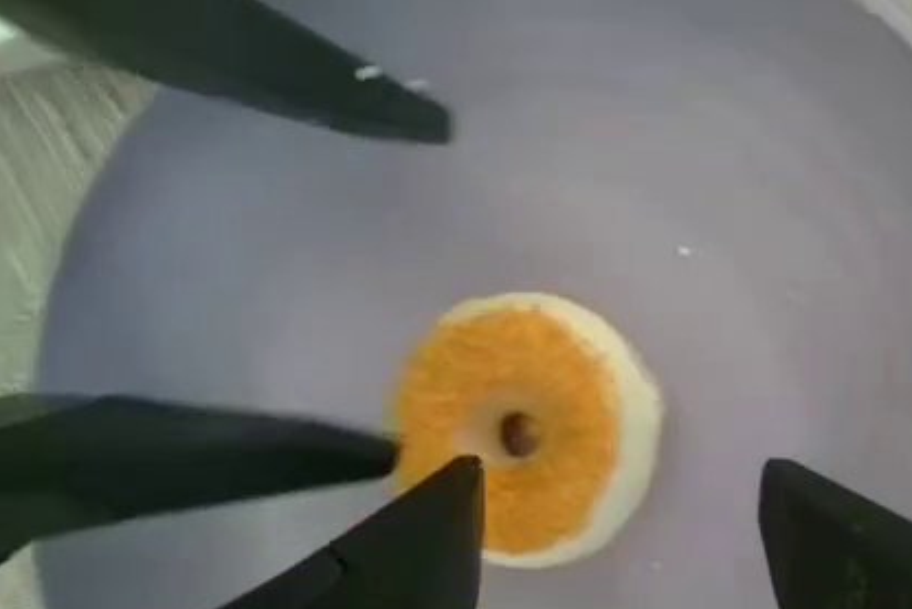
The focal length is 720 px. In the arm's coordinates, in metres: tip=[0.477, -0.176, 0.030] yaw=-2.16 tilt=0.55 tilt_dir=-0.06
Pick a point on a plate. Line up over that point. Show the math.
Plate: at (888, 326)
Going straight down, the gripper lands at: (643, 508)
Gap right in the image ≈ 0.042 m
Gap up in the image ≈ 0.031 m
Image right, in the arm's axes = (cos(yaw), sin(yaw)) = (cos(-2.16), sin(-2.16)) = (-0.556, -0.831)
Image up, in the arm's axes = (-sin(yaw), cos(yaw)) = (0.831, -0.556)
Move = gap right × image right + gap up × image up = 0.042 × (-0.556, -0.831) + 0.031 × (0.831, -0.556) = (0.002, -0.052) m
New position = tip + move = (0.477, -0.176) + (0.002, -0.052) = (0.479, -0.228) m
Distance to move = √(0.002² + (-0.052)²) = 0.052 m
Lined up before the move (within 0.02 m)? 0.052 ≥ 0.02, so no
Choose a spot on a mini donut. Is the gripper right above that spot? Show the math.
Mini donut: at (521, 427)
Going straight down, the gripper lands at: (643, 508)
Gap right in the image ≈ -0.020 m
Gap up in the image ≈ 0.014 m
Image right, in the arm's axes = (cos(yaw), sin(yaw)) = (cos(-2.16), sin(-2.16)) = (-0.556, -0.831)
Image up, in the arm's axes = (-sin(yaw), cos(yaw)) = (0.831, -0.556)
Move = gap right × image right + gap up × image up = -0.020 × (-0.556, -0.831) + 0.014 × (0.831, -0.556) = (0.023, 0.009) m
New position = tip + move = (0.477, -0.176) + (0.023, 0.009) = (0.500, -0.167) m
Distance to move = √(0.023² + 0.009²) = 0.025 m
Lined up (within 0.02 m)? 0.025 ≥ 0.02, so no
